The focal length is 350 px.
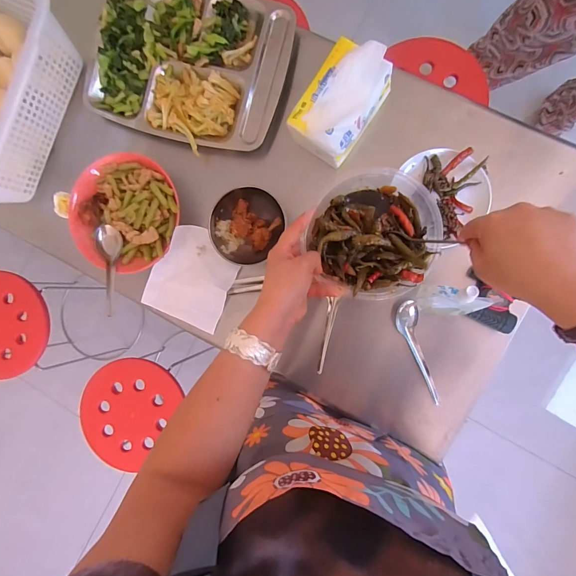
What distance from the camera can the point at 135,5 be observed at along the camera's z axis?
0.586m

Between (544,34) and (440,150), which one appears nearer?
(440,150)

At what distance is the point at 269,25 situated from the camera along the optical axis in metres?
0.562

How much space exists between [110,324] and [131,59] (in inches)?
41.00

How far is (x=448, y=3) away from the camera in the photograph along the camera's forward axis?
1.291 m

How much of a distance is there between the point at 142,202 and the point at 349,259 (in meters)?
0.361

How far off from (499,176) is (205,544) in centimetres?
60.9

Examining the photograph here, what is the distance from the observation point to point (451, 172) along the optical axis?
0.523 meters

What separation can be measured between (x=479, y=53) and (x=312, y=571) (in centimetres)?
131.2

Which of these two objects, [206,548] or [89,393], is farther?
[89,393]

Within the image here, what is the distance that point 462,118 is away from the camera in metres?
0.548

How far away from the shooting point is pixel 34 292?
3.304 ft

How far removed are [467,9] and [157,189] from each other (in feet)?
4.672

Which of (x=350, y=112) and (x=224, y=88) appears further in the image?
(x=224, y=88)

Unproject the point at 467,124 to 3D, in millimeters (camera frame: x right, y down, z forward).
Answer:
(287, -261, 547)

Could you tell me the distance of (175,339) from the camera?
1387 mm

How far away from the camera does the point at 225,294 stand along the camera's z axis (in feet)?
1.940

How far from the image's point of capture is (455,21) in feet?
4.307

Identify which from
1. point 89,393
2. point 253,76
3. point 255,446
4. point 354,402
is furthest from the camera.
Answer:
point 89,393

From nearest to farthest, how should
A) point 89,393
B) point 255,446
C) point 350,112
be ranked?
point 255,446, point 350,112, point 89,393

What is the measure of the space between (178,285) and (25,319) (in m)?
0.679

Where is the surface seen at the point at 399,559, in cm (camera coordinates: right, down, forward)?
(6.8, 16.6, 20.6)

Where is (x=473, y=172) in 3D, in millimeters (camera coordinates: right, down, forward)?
(282, -174, 518)
